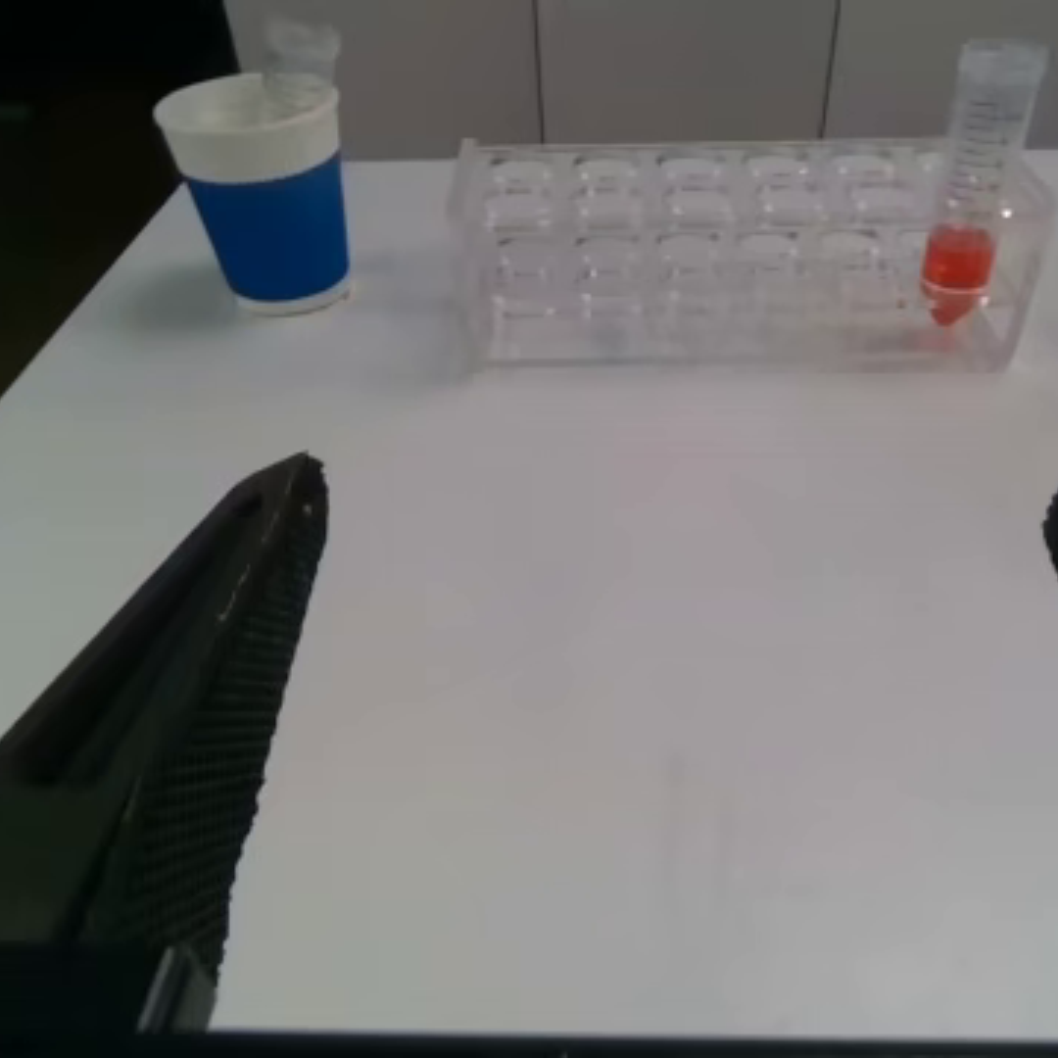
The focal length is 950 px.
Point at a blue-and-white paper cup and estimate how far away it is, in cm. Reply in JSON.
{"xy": [257, 157], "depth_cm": 39.8}
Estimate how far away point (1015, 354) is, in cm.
41.8
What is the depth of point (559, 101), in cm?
133.5
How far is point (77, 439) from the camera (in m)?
0.39
